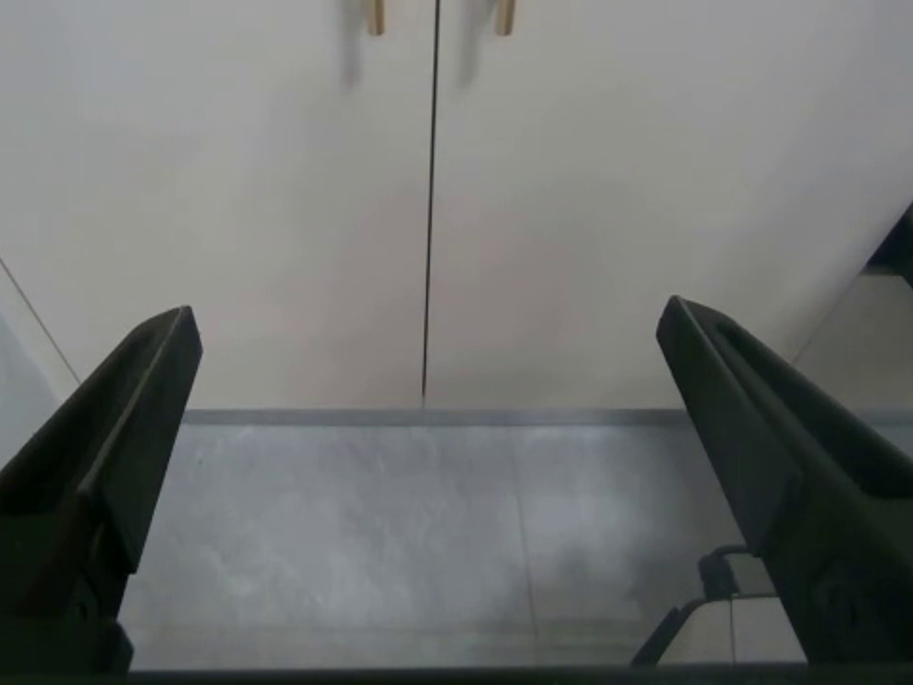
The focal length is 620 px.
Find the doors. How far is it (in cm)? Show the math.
Location: (638, 172)
Edges: (436, 203), (910, 203)
Size in the image = 910 - 436 = 474 px
Actual size ~ 39.8 cm
Distance = focal length * actual size / size in the image = 620 * 39.8 / 474 = 52.1 cm
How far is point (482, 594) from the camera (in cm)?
68.7
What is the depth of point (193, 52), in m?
0.41
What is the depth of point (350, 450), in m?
0.80
